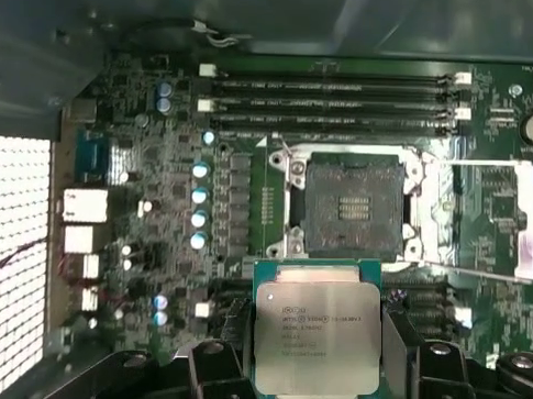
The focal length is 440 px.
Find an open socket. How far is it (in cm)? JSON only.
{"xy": [355, 202], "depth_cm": 26.2}
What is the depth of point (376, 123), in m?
0.264
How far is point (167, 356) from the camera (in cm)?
25.8
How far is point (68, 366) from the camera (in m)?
0.230
